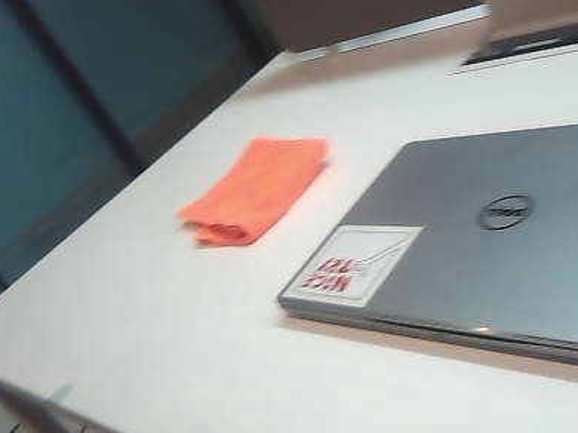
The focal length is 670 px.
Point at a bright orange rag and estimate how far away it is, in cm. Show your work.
Location: (257, 193)
Opposite edges: (203, 240), (306, 140)
Size in pixels = sqrt((306 - 203)^2 + (240 - 140)^2) = 144 px
Physical size: about 16.8 cm
Depth = focal length * physical size / size in pixels = 670 * 16.8 / 144 = 78.2 cm
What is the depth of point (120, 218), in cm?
97.0
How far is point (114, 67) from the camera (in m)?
3.346
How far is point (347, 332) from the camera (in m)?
0.507
